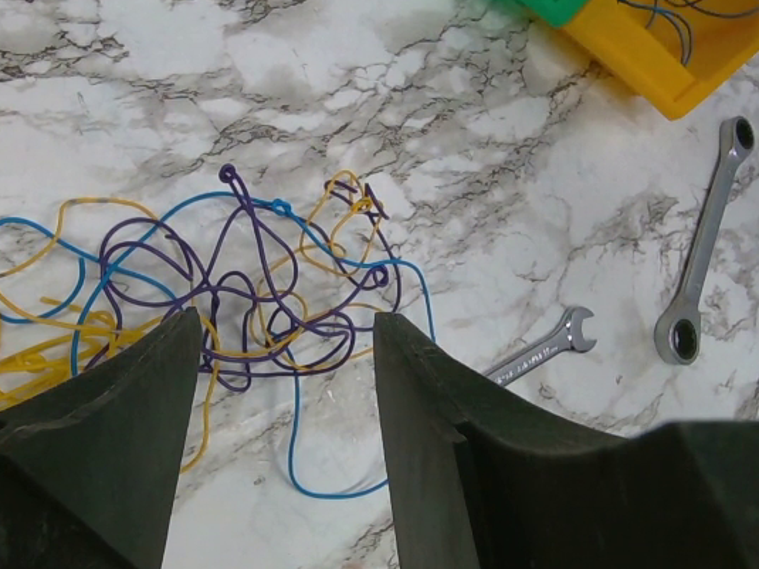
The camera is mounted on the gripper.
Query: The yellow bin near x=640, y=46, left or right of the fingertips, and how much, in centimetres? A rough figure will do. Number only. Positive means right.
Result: 21
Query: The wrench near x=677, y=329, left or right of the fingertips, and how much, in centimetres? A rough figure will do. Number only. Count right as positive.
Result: 26
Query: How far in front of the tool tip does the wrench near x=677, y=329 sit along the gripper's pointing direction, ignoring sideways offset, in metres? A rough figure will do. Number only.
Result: 0.13
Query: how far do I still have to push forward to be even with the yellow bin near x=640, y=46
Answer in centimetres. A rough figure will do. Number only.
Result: 25
